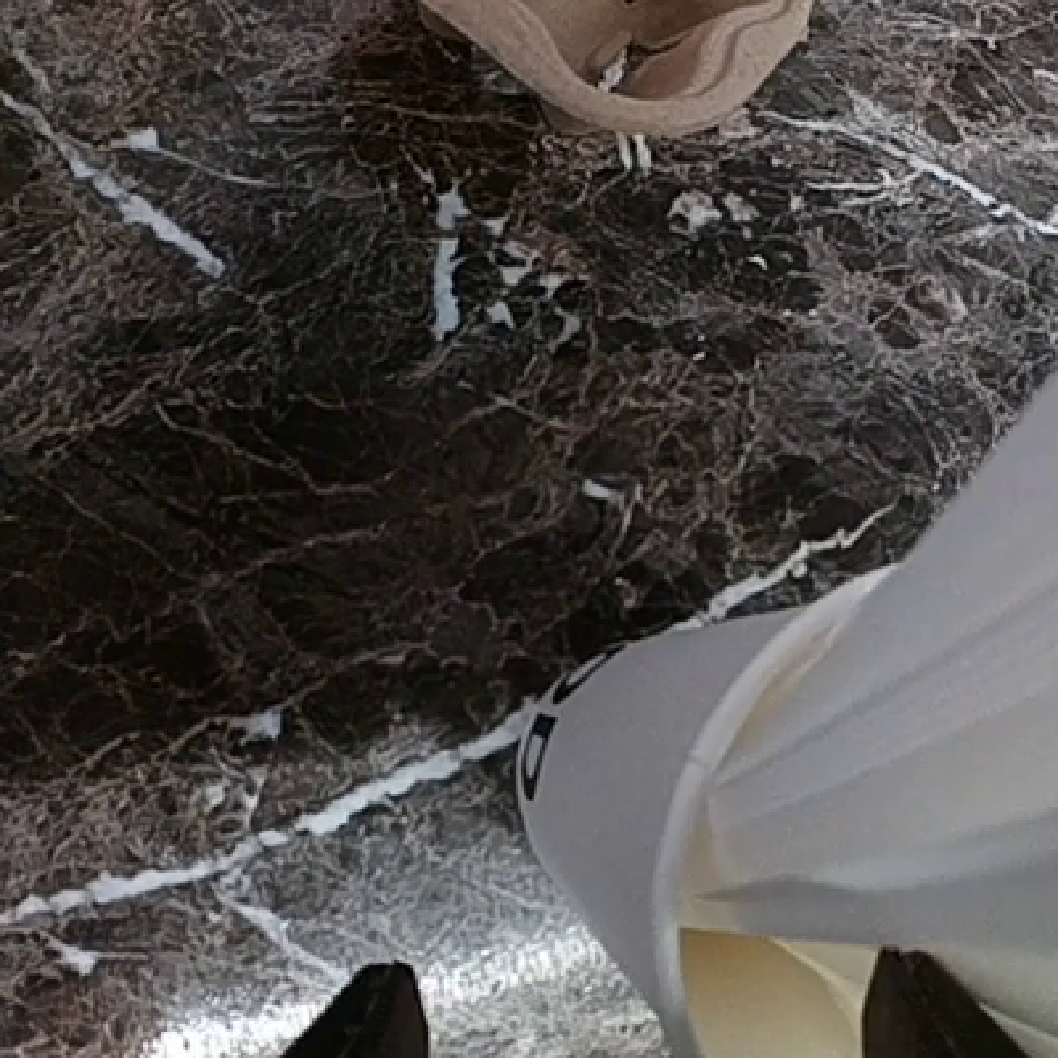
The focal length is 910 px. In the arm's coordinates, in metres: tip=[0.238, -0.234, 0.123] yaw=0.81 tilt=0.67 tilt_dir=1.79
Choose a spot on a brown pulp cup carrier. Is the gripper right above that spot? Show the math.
Brown pulp cup carrier: pixel (638, 6)
Going straight down, the gripper lands at: (442, 824)
Error right in the image ≈ 0.048 m
Error up in the image ≈ 0.217 m
Image right, in the arm's axes = (cos(yaw), sin(yaw)) = (cos(0.81), sin(0.81)) = (0.689, 0.724)
Image up, in the arm's axes = (-sin(yaw), cos(yaw)) = (-0.724, 0.689)
Move = error right · image right + error up · image up = 0.048 · (0.689, 0.724) + 0.217 · (-0.724, 0.689) = (-0.124, 0.184) m
New position = tip + move = (0.238, -0.234) + (-0.124, 0.184) = (0.114, -0.050) m
Length of the move = √((-0.124)² + 0.184²) = 0.222 m
Lined up (within 0.02 m)? 0.222 ≥ 0.02, so no
